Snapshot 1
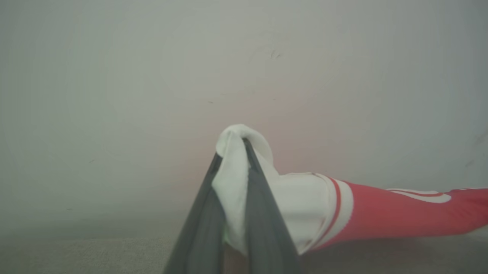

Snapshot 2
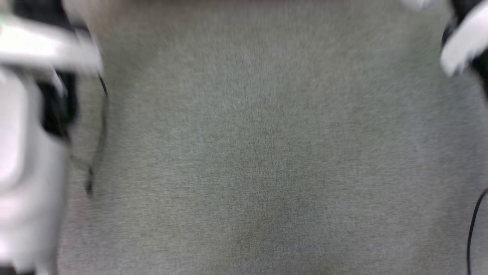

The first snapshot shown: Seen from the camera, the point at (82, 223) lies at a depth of 37.9 cm.
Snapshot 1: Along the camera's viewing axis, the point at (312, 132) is 39.7 cm out.
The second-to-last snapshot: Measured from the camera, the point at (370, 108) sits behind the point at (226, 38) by 9.8 cm.
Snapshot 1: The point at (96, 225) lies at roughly 38.5 cm from the camera.
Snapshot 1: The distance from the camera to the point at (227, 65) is 32.1 cm.
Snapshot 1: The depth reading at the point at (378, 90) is 39.1 cm.
